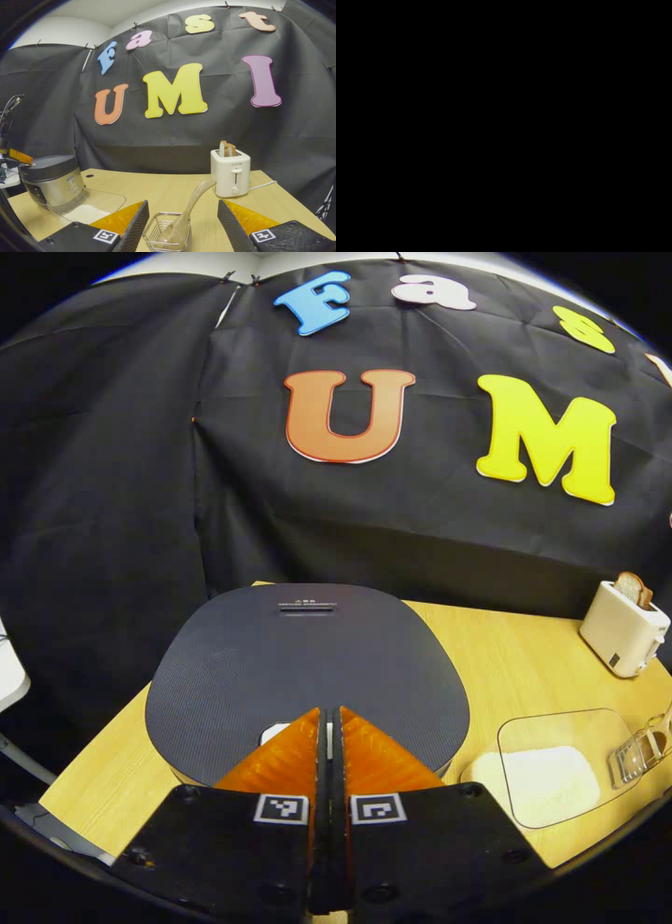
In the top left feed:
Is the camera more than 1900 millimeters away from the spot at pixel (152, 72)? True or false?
false
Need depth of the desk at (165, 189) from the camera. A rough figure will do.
55 centimeters
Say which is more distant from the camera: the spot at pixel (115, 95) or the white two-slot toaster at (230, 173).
the spot at pixel (115, 95)
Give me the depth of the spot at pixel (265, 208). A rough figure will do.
29 centimeters
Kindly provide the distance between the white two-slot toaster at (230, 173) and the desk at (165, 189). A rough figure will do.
29 centimeters
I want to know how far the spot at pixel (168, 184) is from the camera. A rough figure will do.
60 centimeters
